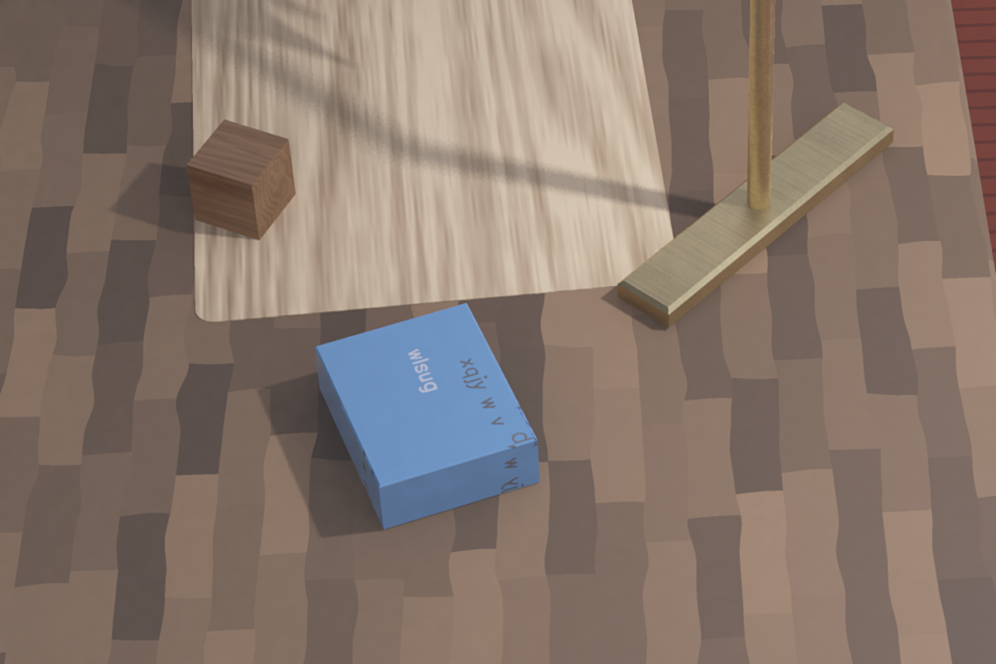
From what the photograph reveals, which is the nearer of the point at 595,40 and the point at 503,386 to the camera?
the point at 503,386

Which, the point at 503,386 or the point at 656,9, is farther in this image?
the point at 656,9

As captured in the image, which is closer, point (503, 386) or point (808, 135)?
point (503, 386)

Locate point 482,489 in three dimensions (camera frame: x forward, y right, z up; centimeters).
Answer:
(126.2, -0.7, -6.6)

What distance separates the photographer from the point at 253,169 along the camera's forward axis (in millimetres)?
1368

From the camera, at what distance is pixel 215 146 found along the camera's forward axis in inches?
54.33

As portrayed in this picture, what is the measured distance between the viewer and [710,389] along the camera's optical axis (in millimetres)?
1306

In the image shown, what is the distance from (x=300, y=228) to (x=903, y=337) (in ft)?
0.919

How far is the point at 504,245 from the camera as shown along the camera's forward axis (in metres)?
1.375

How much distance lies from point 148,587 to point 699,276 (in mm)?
283

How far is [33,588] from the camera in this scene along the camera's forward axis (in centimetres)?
124.4

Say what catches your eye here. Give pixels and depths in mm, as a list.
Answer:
- box [426, 415]: 1265 mm

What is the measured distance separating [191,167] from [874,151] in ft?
1.031

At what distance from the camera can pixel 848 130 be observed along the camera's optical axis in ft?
4.599

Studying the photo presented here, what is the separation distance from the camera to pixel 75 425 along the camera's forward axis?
1308mm

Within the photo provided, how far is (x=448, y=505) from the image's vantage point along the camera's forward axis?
4.138 ft

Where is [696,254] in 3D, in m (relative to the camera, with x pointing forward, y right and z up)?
(1.348, 0.089, 0.035)

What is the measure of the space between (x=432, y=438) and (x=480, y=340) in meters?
0.060
